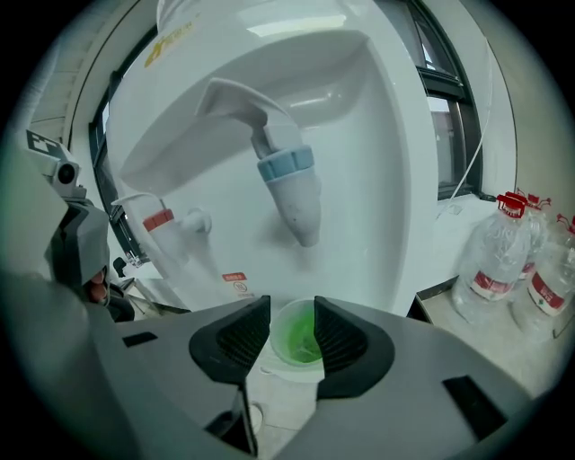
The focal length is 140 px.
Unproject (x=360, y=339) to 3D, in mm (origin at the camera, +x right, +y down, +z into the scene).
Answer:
(35, 53, 51)

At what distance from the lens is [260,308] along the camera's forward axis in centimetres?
9.3

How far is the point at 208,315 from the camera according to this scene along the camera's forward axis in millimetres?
62

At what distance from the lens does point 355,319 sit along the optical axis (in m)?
0.06

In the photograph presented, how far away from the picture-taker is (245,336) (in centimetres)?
7.2

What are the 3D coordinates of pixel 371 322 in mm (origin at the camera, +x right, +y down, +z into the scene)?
(44, 49, 58)

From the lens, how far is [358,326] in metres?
0.06

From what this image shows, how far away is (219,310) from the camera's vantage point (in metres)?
0.07

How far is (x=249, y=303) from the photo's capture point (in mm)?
92

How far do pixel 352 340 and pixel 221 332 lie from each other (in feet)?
0.22

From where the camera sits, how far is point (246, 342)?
7.3cm

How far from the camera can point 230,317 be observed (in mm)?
66

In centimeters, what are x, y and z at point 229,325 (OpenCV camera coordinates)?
(-3.0, 4.9, 5.8)
